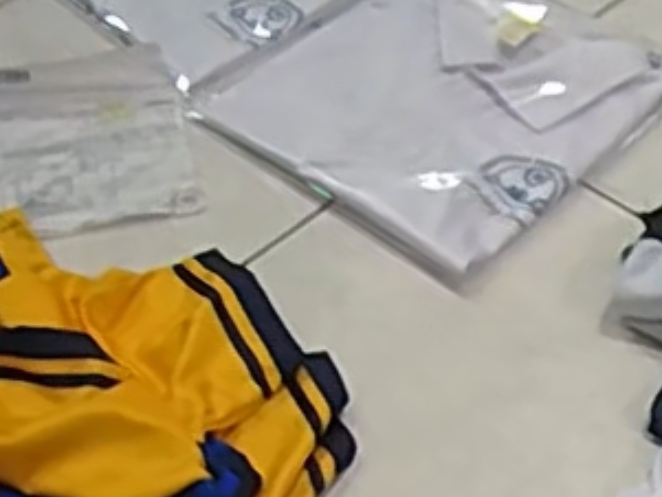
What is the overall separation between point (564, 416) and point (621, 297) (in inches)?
3.78

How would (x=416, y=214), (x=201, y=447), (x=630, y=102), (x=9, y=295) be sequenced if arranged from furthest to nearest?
(x=630, y=102)
(x=416, y=214)
(x=9, y=295)
(x=201, y=447)

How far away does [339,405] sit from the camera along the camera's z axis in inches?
31.91

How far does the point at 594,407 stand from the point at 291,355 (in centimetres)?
20.2

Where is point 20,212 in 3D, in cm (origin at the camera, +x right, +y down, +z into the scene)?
(-22.6, -2.7, 89.3)

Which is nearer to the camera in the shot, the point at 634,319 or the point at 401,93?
the point at 634,319

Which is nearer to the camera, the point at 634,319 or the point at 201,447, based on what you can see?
the point at 201,447

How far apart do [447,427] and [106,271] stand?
0.262 meters

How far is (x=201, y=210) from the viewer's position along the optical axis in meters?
0.935

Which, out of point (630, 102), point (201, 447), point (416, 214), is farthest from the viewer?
point (630, 102)

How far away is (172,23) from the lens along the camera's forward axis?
1043 millimetres

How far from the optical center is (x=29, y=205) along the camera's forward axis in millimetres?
908

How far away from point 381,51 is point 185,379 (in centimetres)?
37.9

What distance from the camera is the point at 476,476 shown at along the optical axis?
790mm

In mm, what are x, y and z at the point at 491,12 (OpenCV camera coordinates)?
(134, -198, 1070)

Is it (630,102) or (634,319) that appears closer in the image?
(634,319)

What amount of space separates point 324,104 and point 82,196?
0.663 feet

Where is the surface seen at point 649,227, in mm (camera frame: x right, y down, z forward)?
(225, -14, 903)

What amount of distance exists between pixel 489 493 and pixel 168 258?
11.22 inches

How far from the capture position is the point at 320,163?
3.100 ft

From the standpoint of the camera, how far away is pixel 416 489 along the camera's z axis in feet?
2.560

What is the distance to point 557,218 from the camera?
931 mm

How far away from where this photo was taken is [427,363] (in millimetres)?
846
